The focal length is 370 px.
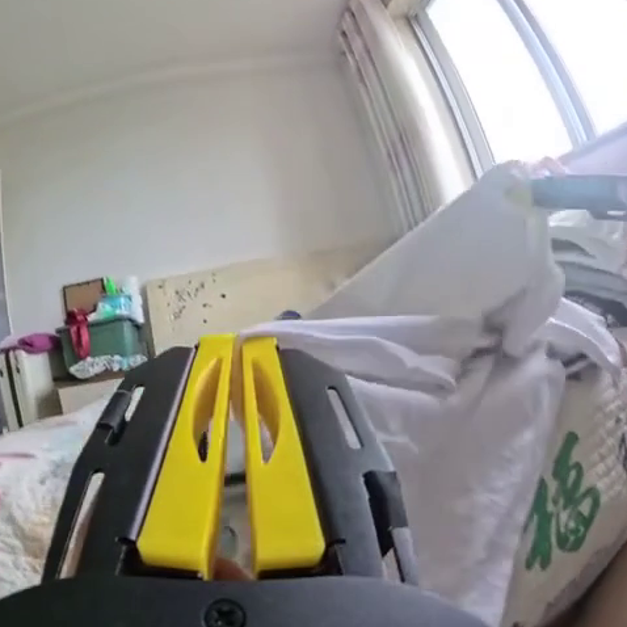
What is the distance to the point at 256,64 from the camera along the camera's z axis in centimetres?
378.9

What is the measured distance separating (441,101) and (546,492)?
140.63 inches

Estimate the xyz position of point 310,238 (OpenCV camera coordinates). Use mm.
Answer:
(-20, -774, 3797)

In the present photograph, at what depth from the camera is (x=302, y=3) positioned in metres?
3.139

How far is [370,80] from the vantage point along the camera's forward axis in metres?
3.406

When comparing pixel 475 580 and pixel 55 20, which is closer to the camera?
pixel 475 580

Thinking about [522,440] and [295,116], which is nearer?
[522,440]

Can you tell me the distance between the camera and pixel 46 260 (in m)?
3.090

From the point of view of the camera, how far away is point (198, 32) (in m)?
3.141

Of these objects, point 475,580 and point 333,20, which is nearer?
point 475,580

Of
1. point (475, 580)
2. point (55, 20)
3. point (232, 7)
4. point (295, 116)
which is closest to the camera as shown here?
point (475, 580)

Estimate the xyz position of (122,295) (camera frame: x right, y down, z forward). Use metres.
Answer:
(-1.758, -0.177, 3.114)

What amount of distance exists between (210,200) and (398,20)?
2742 millimetres

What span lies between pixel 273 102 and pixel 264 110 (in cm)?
15.6

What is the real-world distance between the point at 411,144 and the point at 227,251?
2.029 m

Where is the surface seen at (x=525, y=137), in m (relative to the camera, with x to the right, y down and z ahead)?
(1.767, -1.398, 2.603)

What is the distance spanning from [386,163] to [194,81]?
2.322m

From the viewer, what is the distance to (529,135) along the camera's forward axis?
8.405ft

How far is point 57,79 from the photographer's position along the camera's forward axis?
2.931m

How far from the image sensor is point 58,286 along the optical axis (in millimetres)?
3108

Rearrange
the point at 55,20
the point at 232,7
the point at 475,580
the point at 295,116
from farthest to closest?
the point at 295,116 → the point at 232,7 → the point at 55,20 → the point at 475,580

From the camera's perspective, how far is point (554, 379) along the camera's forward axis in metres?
0.435

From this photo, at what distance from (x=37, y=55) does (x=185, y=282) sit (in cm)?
294.7
